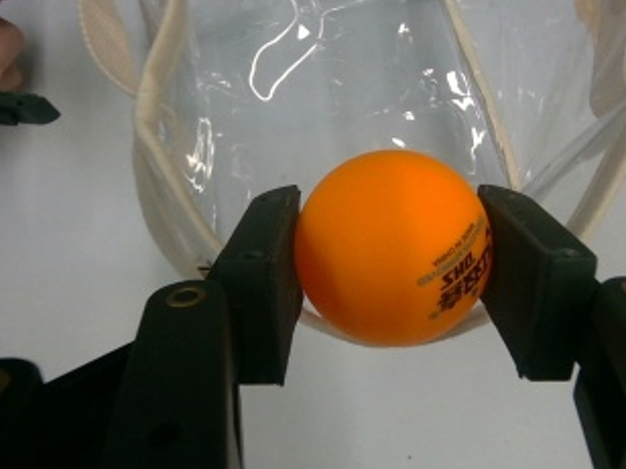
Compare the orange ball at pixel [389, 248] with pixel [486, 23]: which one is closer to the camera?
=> I'd say the orange ball at pixel [389, 248].
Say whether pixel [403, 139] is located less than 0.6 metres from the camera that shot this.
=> Yes.
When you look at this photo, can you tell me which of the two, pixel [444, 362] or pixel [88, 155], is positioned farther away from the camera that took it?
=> pixel [88, 155]
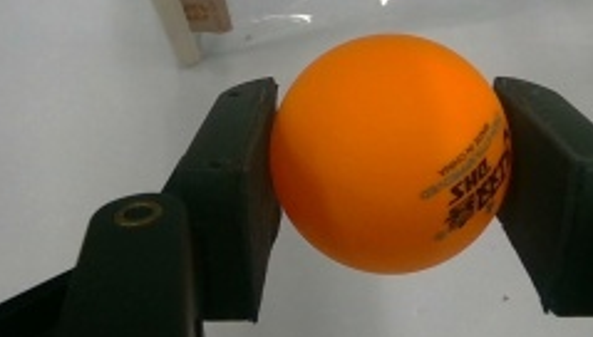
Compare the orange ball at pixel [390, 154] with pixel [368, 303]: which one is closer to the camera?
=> I'd say the orange ball at pixel [390, 154].
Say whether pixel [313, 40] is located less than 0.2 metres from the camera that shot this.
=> No.
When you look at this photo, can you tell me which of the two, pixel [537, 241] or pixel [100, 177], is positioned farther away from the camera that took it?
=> pixel [100, 177]
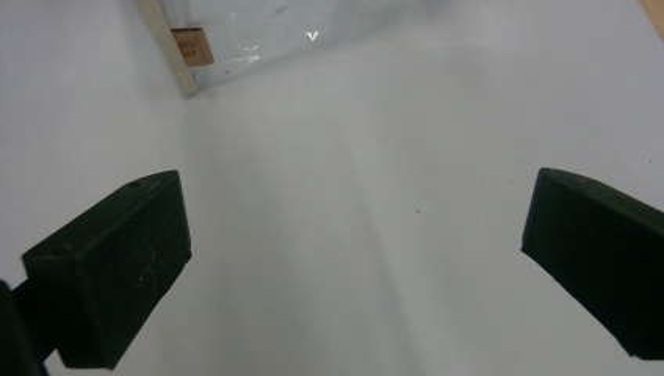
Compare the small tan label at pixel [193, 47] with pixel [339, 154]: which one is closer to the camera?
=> I'd say the small tan label at pixel [193, 47].
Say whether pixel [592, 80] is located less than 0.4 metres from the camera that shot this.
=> Yes.
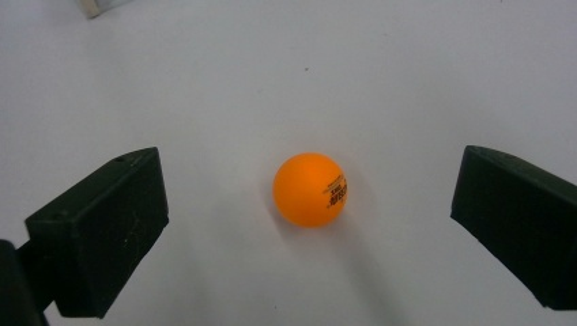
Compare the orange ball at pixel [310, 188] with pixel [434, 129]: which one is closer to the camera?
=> I'd say the orange ball at pixel [310, 188].
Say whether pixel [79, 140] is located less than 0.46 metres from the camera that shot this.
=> Yes.
